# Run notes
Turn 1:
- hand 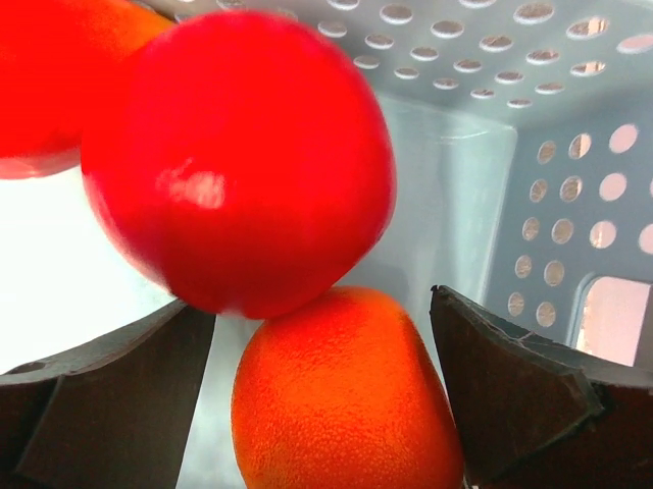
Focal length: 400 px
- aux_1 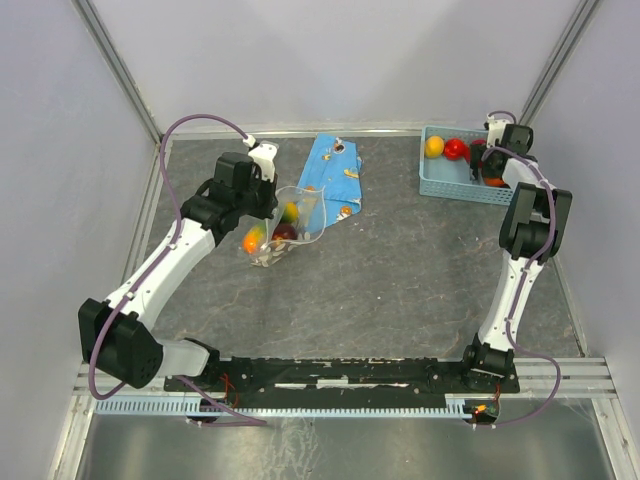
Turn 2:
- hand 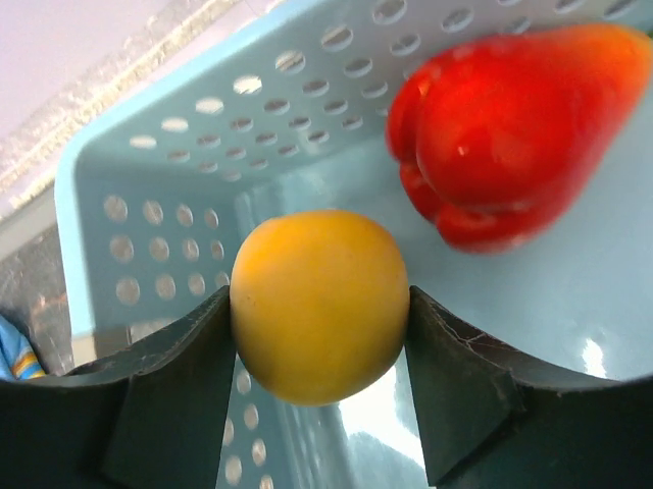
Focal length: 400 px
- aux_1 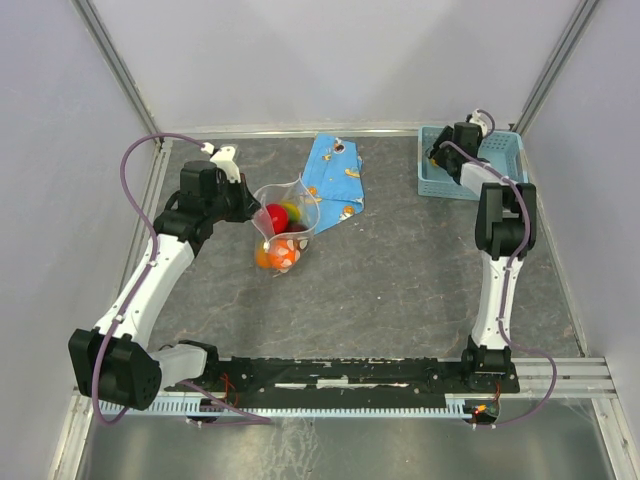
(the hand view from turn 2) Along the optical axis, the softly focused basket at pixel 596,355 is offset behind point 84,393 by 0.08 m.
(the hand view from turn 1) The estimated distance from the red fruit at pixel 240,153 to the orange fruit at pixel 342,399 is 0.06 m.
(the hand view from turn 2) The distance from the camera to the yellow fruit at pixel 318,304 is 0.11 m.
